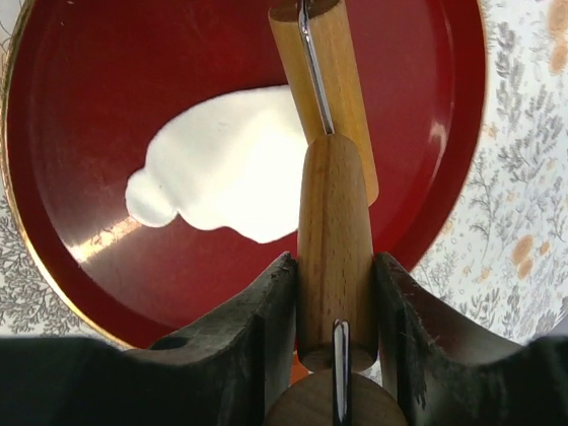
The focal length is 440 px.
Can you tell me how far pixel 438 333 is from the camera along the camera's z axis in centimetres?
7.7

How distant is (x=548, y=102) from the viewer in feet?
1.316

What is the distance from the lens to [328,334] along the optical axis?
4.43 inches

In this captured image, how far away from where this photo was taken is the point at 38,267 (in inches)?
8.58

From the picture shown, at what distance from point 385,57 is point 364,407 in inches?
9.72

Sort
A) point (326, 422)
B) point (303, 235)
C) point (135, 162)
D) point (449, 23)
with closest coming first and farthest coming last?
1. point (326, 422)
2. point (303, 235)
3. point (135, 162)
4. point (449, 23)

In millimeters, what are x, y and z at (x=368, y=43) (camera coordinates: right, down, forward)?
(54, -108, 272)

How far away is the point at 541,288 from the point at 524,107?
303 mm

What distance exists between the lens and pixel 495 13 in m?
0.319

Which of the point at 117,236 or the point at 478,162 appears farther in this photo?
the point at 478,162

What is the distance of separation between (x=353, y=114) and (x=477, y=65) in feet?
0.570

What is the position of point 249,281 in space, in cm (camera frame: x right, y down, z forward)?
(-2.3, 4.7, 30.6)

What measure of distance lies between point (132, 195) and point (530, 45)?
342mm

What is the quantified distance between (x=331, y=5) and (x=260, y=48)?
94mm

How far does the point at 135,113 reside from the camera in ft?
0.742

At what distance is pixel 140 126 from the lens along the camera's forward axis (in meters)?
0.230

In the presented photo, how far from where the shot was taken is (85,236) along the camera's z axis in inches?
9.48

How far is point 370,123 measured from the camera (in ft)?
0.980

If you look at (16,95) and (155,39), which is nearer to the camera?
(16,95)

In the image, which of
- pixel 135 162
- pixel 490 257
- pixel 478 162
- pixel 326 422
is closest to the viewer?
pixel 326 422

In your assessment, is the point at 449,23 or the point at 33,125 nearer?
the point at 33,125

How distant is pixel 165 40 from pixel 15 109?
0.235 ft

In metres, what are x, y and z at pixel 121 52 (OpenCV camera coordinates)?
(-0.075, -0.075, 0.212)
